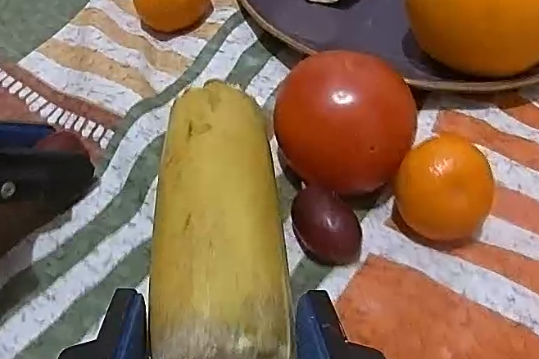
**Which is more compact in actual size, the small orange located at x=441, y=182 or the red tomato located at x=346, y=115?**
small orange

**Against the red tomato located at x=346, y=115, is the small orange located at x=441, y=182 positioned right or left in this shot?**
right

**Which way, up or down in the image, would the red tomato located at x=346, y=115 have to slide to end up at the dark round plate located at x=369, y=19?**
up

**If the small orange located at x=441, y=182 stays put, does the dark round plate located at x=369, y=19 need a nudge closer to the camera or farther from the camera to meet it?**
closer

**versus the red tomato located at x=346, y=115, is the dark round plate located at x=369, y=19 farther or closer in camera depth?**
farther

